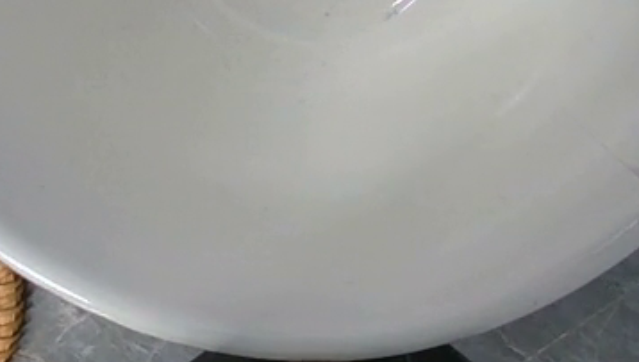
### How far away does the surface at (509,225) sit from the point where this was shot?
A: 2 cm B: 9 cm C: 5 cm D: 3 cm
B

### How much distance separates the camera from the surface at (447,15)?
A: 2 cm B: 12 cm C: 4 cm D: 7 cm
B

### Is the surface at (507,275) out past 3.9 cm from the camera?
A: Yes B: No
A

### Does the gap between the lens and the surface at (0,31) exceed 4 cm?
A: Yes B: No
A

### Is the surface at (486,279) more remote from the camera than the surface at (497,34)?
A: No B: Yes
A

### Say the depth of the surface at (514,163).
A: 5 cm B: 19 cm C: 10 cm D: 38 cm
C

